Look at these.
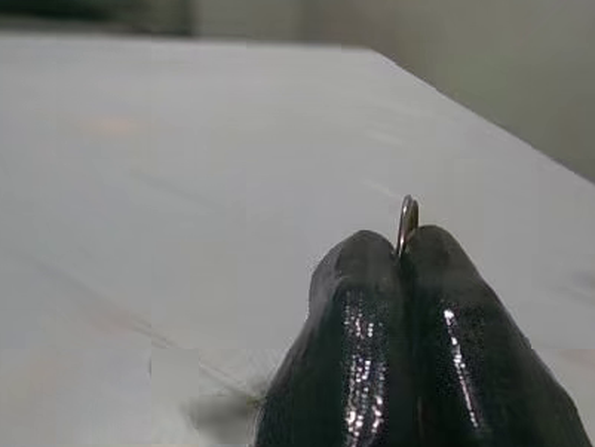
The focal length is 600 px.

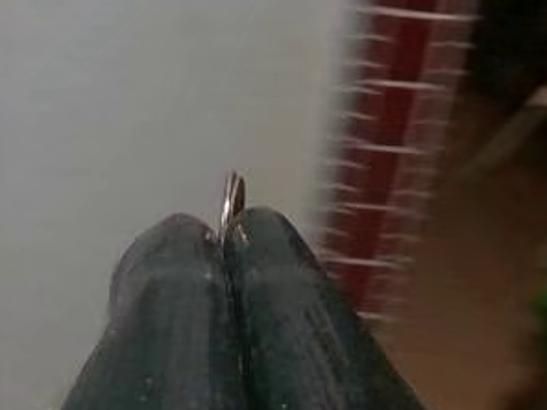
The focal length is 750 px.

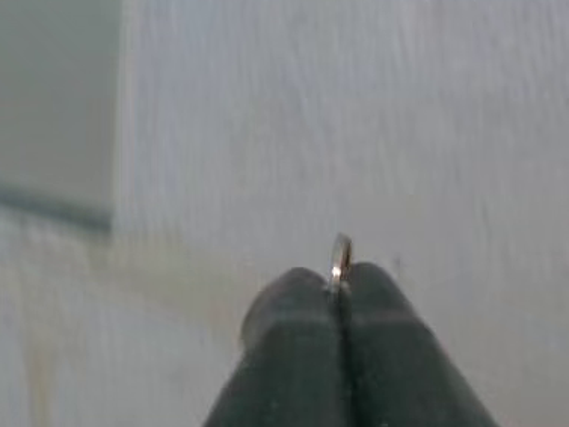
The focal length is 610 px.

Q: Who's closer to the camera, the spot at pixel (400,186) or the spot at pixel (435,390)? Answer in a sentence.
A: The spot at pixel (435,390) is closer to the camera.
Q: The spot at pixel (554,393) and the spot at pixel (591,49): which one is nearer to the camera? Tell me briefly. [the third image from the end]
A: Closer: the spot at pixel (554,393)
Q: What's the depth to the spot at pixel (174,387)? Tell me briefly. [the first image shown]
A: Roughly 24.4 centimeters from the viewpoint.
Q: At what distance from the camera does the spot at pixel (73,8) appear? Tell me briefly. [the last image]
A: Approximately 20.3 centimeters.
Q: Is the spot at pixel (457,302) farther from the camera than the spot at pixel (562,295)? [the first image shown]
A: no
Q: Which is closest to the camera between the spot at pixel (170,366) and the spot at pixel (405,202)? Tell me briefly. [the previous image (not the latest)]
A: the spot at pixel (170,366)
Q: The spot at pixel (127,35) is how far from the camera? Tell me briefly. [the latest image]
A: Estimated at 20.2 centimeters.
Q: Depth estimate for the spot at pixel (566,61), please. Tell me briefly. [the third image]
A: Maybe 17.7 centimeters.
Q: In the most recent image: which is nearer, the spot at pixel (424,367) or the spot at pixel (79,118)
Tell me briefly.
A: The spot at pixel (424,367), I think.
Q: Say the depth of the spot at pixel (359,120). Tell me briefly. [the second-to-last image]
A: Close to 66.8 centimeters.
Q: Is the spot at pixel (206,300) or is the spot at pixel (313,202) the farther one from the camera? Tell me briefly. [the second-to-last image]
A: Looks like the spot at pixel (313,202).
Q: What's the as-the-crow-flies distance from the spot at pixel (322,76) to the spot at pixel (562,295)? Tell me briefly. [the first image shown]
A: About 56.2 centimeters.
